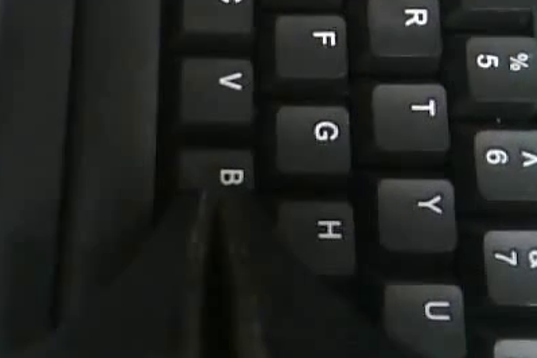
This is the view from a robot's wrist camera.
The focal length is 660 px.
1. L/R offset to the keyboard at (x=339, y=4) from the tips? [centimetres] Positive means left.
-2.7
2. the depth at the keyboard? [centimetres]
13.8
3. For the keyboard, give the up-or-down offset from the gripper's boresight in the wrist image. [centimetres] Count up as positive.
4.1
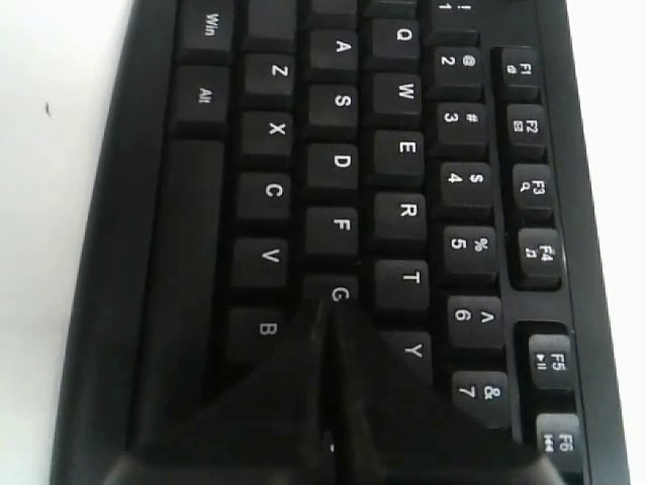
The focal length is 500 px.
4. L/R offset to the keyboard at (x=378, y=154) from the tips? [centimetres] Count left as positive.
-1.5
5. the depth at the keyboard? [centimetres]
14.3
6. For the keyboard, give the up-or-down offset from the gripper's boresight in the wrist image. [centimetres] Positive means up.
4.2
